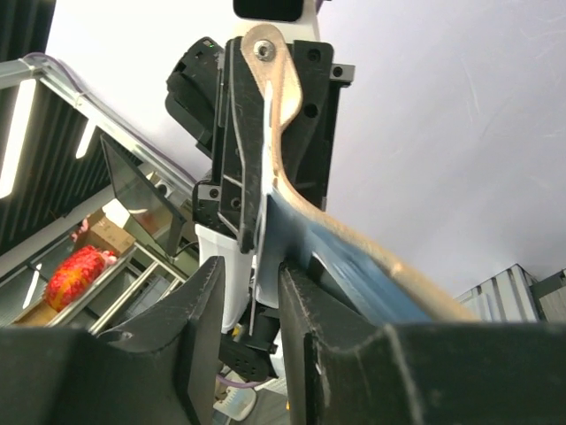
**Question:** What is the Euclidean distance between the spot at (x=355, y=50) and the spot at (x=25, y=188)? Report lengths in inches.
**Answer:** ~144.5 in.

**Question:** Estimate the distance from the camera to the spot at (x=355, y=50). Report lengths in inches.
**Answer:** ~22.5 in.

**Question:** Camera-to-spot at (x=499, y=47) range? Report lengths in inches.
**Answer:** ~20.6 in.

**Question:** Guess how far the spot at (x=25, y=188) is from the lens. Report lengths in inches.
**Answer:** ~130.1 in.

